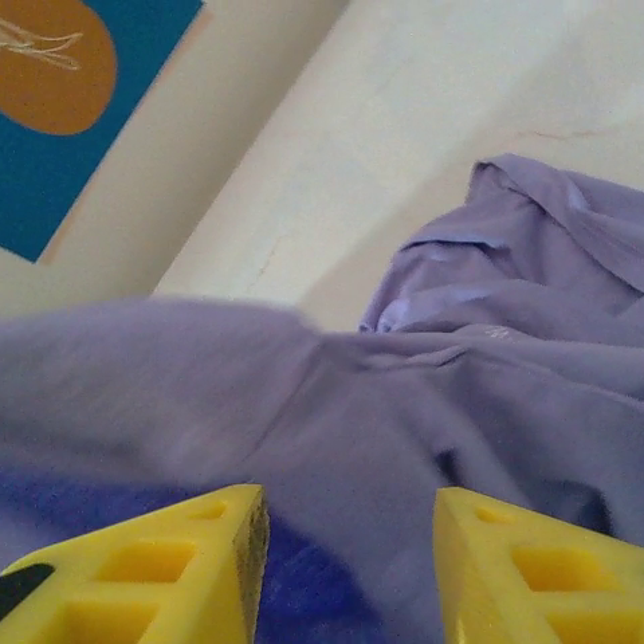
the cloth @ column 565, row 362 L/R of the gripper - Right.
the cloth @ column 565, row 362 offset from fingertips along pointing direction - 120 mm.
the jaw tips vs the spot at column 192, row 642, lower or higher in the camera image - Higher.
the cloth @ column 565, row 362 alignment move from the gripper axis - Right 90 mm, down 41 mm.
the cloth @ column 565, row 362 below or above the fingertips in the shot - Above.
